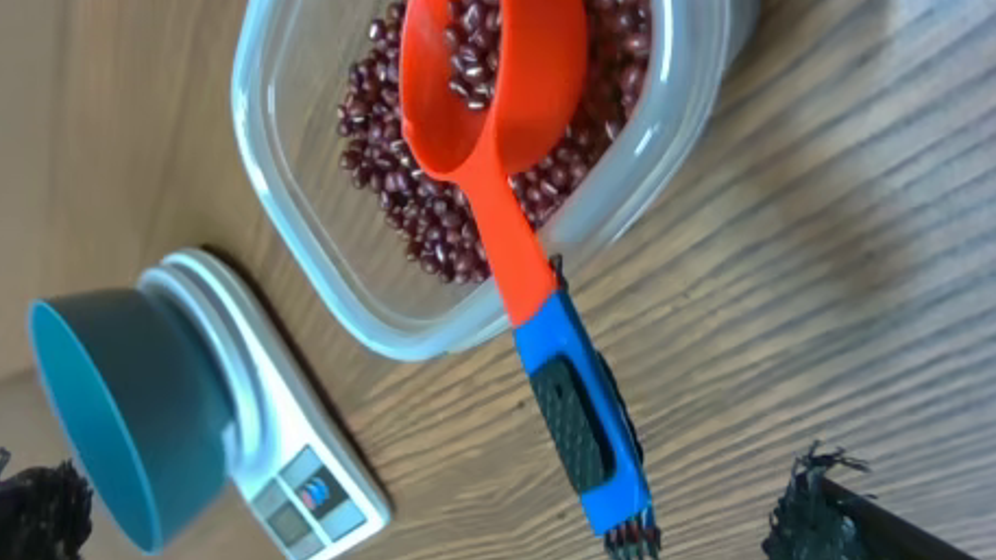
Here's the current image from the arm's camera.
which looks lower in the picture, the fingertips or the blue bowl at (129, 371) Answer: The fingertips
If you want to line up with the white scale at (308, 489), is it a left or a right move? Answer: left
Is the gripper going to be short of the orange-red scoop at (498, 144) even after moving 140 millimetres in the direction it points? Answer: No
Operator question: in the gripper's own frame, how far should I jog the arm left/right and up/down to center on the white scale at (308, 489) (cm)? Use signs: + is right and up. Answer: [-8.0, -23.9]
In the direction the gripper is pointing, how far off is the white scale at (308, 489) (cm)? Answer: 25.6
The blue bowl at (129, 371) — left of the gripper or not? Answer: Yes
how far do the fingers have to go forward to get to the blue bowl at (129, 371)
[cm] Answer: 23.6
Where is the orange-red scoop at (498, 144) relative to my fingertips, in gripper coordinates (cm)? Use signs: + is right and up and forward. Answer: [1.4, 2.4, 8.8]
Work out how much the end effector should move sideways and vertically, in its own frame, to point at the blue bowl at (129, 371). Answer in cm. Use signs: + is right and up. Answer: [-16.3, -14.1]
